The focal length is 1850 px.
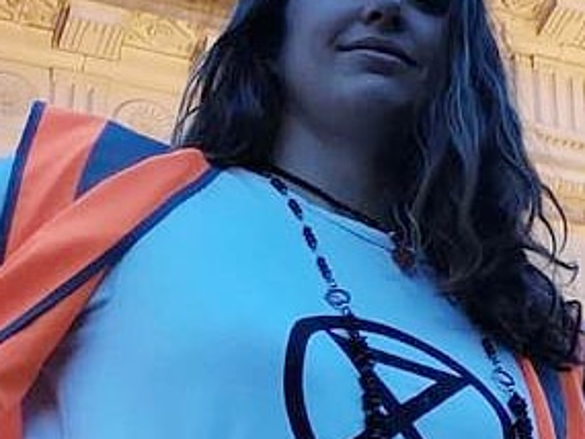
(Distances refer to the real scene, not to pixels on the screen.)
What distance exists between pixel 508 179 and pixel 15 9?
41.0 feet

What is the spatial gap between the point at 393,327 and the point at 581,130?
13.6 m

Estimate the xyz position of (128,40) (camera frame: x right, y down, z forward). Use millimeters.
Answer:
(-1315, -1436, 14892)

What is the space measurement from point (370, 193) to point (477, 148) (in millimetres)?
152

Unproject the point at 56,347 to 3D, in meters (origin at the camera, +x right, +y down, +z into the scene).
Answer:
(-0.26, 0.14, 2.07)

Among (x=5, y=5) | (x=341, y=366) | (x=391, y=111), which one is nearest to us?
(x=341, y=366)

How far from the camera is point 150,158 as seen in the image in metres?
2.25

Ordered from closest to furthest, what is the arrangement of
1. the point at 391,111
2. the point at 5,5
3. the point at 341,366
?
the point at 341,366 < the point at 391,111 < the point at 5,5

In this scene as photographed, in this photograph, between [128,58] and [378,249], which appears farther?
[128,58]

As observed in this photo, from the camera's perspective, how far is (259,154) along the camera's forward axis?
2.44m

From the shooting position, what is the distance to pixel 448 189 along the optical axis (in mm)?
2370

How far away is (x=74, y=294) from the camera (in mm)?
2040

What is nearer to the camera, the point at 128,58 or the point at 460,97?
the point at 460,97

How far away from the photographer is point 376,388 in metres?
2.00

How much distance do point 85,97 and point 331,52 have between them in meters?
12.5

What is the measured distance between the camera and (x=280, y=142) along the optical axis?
8.07 feet

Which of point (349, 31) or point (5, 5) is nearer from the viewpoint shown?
point (349, 31)

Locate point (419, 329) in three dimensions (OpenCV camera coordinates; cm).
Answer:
(15, 13, 219)

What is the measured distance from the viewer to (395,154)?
2450 mm

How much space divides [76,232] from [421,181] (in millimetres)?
506

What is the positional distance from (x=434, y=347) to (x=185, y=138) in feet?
1.84

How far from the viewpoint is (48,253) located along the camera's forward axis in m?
2.05

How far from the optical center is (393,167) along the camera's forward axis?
2.46 m
